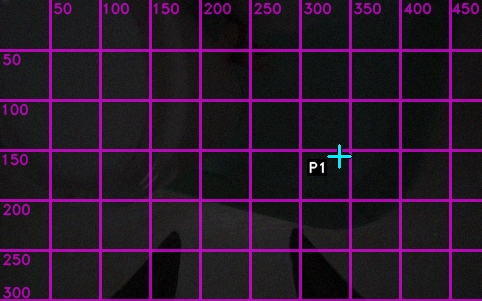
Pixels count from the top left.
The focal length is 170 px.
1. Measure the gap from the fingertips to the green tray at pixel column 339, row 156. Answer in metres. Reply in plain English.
The separation between the fingertips and the green tray at pixel column 339, row 156 measures 0.084 m.
